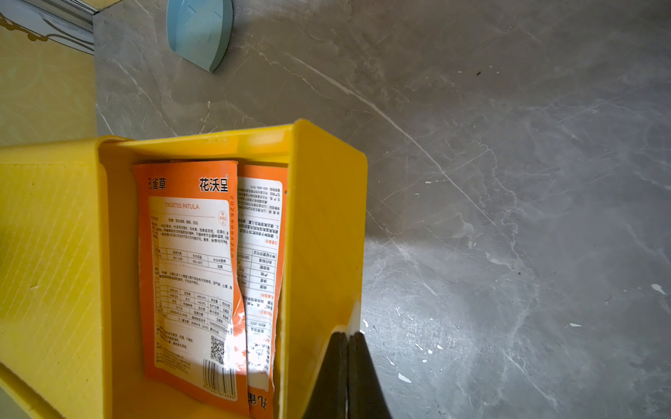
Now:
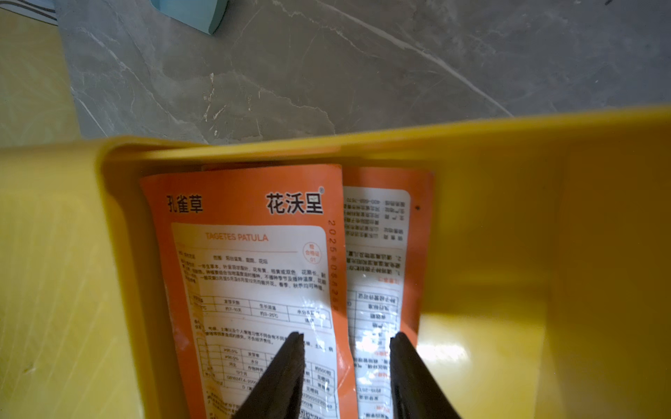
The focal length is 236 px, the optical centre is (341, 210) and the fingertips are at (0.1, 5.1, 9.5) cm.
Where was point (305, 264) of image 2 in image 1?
[219, 225]
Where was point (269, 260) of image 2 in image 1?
[198, 222]
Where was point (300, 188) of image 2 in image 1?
[217, 175]
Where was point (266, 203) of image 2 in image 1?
[199, 184]
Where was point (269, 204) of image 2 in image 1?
[200, 185]
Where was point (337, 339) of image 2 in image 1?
[233, 280]
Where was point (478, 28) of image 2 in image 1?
[398, 83]
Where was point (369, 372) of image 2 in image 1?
[258, 309]
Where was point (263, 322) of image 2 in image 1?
[194, 268]
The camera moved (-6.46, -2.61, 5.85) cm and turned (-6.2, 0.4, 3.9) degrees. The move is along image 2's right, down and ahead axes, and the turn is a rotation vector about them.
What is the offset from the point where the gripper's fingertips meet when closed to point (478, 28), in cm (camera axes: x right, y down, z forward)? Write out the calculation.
In image 1: (398, 83)
Lens distortion: small
Corrected for the turn = (398, 83) rotated by (6.2, -0.4, -3.9) degrees = (390, 44)
Shift in x = 390 - 478 = -88 px
Pixels from centre = 390 - 341 = 49 px
Depth = (focal length · move right - pixels from centre · move ahead) / shift = (236 · (-6.46) - 49 · 5.85) / (-88) = (-1524.56 - 286.65) / (-88) = -1811.21 / (-88) = 20.6 cm
Right of the camera ≈ 11.9 cm
Down from the camera ≈ -14.9 cm
From the fingertips = (right, down, depth) - fingertips = (11.9, -14.9, 20.6) - (0.1, 5.1, 9.5) = (11.8, -20.0, 11.1) cm
Between the fingers? no
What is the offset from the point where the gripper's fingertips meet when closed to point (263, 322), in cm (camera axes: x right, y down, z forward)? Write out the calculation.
In image 1: (194, 268)
Lens distortion: small
Corrected for the turn = (194, 268) rotated by (6.2, -0.4, -3.9) degrees = (198, 251)
Shift in y = 251 - 322 = -71 px
Pixels from centre = 251 - 210 = 41 px
Depth = (focal length · move down - pixels from centre · move ahead) / shift = (236 · (-2.61) - 41 · 5.85) / (-71) = (-615.96 - 239.85) / (-71) = -855.81 / (-71) = 12.1 cm
Right of the camera ≈ -4.0 cm
Down from the camera ≈ 5.4 cm
From the fingertips = (right, down, depth) - fingertips = (-4.0, 5.4, 12.1) - (0.1, 5.1, 9.5) = (-4.1, 0.3, 2.6) cm
Between the fingers? no
